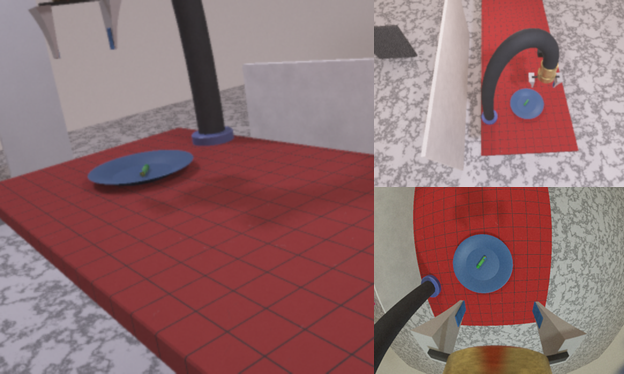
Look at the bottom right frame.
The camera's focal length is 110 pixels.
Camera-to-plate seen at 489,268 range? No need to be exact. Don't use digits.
Three hundred forty-eight millimetres.

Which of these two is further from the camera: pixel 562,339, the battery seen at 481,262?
The battery seen at 481,262.

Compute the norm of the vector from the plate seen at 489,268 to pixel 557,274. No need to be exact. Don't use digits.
One thousand ten millimetres.

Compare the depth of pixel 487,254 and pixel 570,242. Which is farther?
Pixel 570,242.

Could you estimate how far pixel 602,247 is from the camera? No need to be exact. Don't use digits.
Nine hundred forty-seven millimetres.

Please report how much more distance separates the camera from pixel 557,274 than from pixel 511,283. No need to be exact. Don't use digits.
Seven hundred twenty-one millimetres.

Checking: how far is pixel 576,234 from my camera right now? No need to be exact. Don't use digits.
Nine hundred sixteen millimetres.

